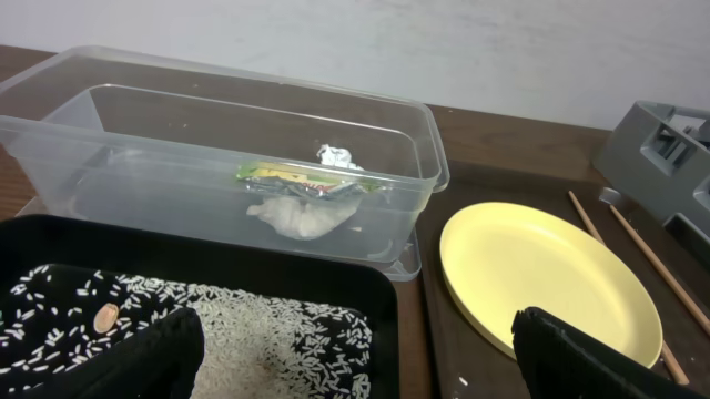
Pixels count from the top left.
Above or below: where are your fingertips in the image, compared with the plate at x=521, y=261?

Below

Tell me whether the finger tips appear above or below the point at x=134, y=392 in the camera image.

Above

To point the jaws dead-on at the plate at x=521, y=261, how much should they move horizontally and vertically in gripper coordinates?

Right: 6.2 inches / down: 5.1 inches

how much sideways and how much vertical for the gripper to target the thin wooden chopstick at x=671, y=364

Right: 9.7 inches / down: 6.5 inches

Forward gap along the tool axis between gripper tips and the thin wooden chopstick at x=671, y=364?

Around 4.9 inches

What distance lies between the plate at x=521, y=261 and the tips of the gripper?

Around 11.6 inches

